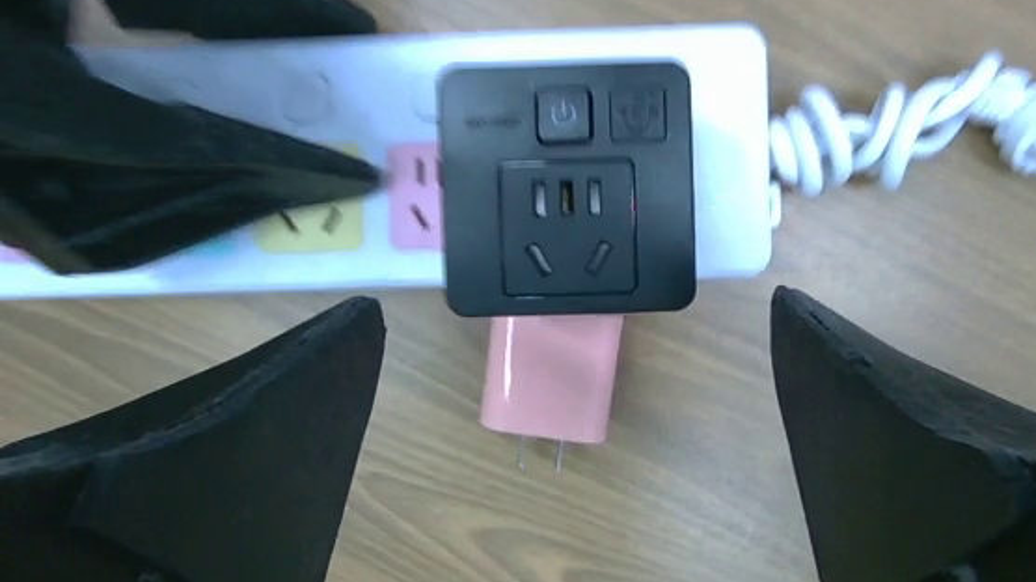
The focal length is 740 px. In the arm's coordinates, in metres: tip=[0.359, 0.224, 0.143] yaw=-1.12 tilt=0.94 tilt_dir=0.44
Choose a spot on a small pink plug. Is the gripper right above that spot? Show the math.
Small pink plug: at (552, 364)
Going straight down, the gripper lands at: (577, 304)
Error right in the image ≈ -0.010 m
Error up in the image ≈ -0.023 m
Image right, in the arm's axes = (cos(yaw), sin(yaw)) = (cos(-1.12), sin(-1.12)) = (0.436, -0.900)
Image up, in the arm's axes = (-sin(yaw), cos(yaw)) = (0.900, 0.436)
Move = error right × image right + error up × image up = -0.010 × (0.436, -0.900) + (-0.023) × (0.900, 0.436) = (-0.025, -0.001) m
Goal = tip + move = (0.359, 0.224) + (-0.025, -0.001) = (0.334, 0.223) m
Distance to move = √((-0.025)² + (-0.001)²) = 0.025 m
Lined up (within 0.02 m)? 0.025 ≥ 0.02, so no
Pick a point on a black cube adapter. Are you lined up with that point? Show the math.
Black cube adapter: at (569, 193)
Going straight down, the gripper lands at: (577, 304)
Error right in the image ≈ -0.001 m
Error up in the image ≈ 0.025 m
Image right, in the arm's axes = (cos(yaw), sin(yaw)) = (cos(-1.12), sin(-1.12)) = (0.436, -0.900)
Image up, in the arm's axes = (-sin(yaw), cos(yaw)) = (0.900, 0.436)
Move = error right × image right + error up × image up = -0.001 × (0.436, -0.900) + 0.025 × (0.900, 0.436) = (0.022, 0.012) m
Goal = tip + move = (0.359, 0.224) + (0.022, 0.012) = (0.381, 0.236) m
Distance to move = √(0.022² + 0.012²) = 0.025 m
Lined up (within 0.02 m)? 0.025 ≥ 0.02, so no
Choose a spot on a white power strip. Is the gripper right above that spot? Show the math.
White power strip: at (358, 94)
Going straight down, the gripper lands at: (577, 304)
Error right in the image ≈ -0.069 m
Error up in the image ≈ 0.062 m
Image right, in the arm's axes = (cos(yaw), sin(yaw)) = (cos(-1.12), sin(-1.12)) = (0.436, -0.900)
Image up, in the arm's axes = (-sin(yaw), cos(yaw)) = (0.900, 0.436)
Move = error right × image right + error up × image up = -0.069 × (0.436, -0.900) + 0.062 × (0.900, 0.436) = (0.026, 0.089) m
Goal = tip + move = (0.359, 0.224) + (0.026, 0.089) = (0.385, 0.313) m
Distance to move = √(0.026² + 0.089²) = 0.093 m
Lined up (within 0.02 m)? 0.093 ≥ 0.02, so no
